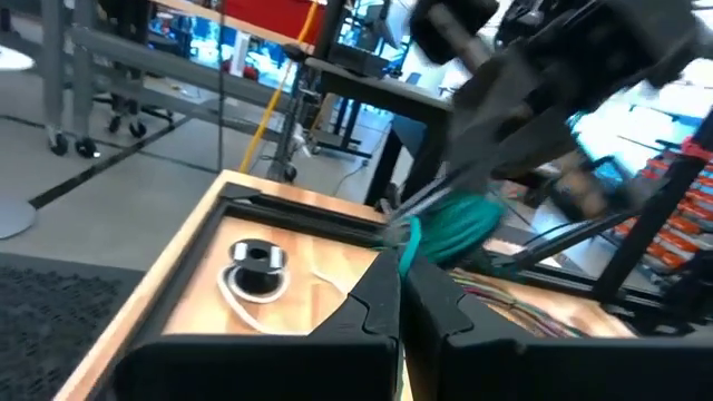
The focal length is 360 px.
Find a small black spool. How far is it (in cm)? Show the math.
Location: (259, 256)
Edges: (235, 267), (283, 267)
Span in the image = 283 - 235 = 48 px
True span ≈ 5.3 cm
Depth = focal length × true span / span in the image = 360 × 5.3 / 48 = 39.8 cm
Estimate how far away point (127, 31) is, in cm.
218.9
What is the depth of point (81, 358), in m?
0.461
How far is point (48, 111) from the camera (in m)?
1.978
